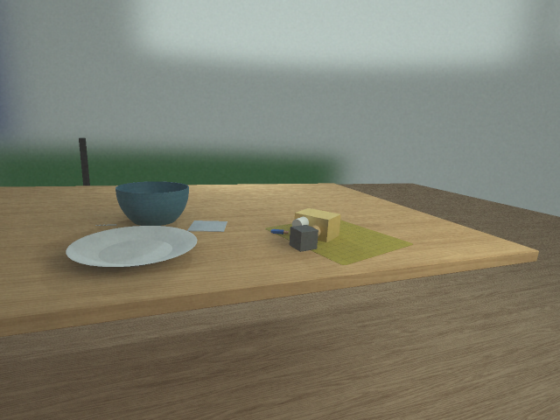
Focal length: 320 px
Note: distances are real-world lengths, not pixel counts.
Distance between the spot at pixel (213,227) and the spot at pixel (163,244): 17 cm
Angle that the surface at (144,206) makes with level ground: 78 degrees
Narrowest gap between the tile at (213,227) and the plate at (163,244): 5 cm
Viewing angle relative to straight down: 76 degrees
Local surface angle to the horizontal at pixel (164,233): 21 degrees
